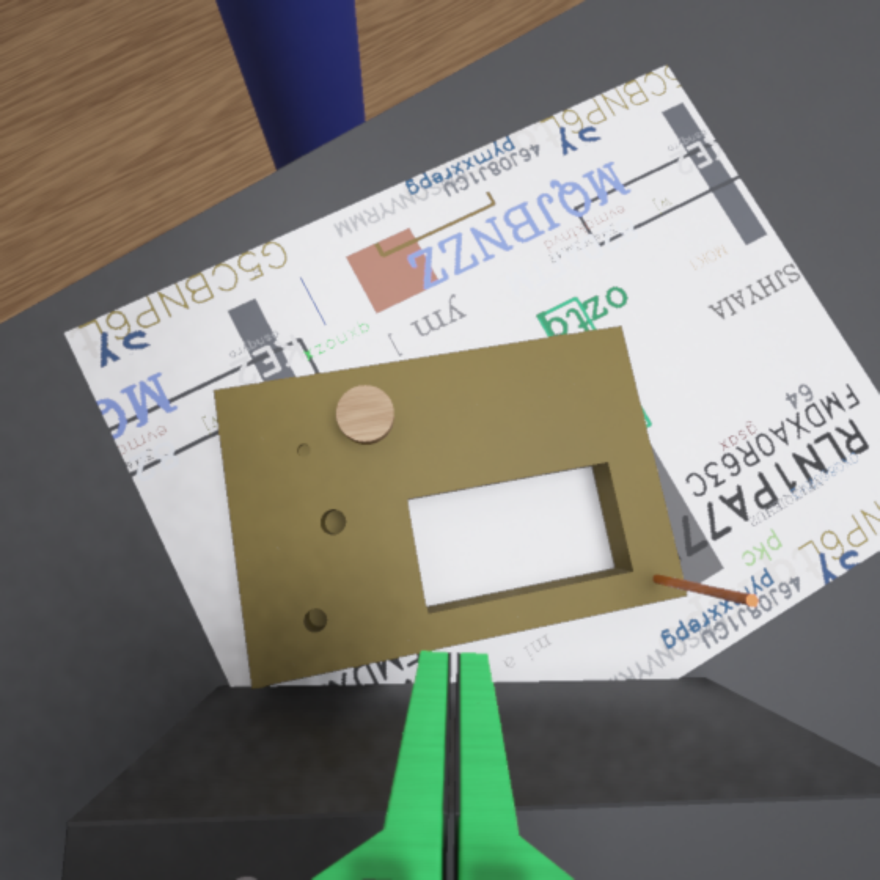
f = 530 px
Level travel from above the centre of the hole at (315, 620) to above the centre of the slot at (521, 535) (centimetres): 10
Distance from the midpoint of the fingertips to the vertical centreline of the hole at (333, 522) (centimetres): 5
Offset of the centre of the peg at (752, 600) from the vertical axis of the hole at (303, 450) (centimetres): 17
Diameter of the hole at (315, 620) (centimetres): 1
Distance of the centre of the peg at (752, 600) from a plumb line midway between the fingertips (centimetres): 11
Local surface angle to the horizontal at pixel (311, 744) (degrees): 90
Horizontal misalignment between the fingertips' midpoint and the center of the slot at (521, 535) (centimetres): 5
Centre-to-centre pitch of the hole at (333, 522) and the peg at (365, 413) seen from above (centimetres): 5
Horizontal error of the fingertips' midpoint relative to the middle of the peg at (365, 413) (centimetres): 8
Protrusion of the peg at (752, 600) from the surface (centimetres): 7
